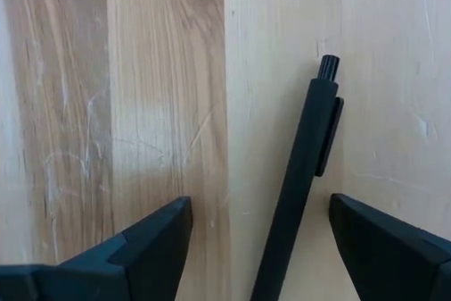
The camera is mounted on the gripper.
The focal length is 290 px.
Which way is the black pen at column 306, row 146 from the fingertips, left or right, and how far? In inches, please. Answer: right 0.6
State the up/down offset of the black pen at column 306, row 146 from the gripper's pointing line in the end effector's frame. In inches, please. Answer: up 1.0
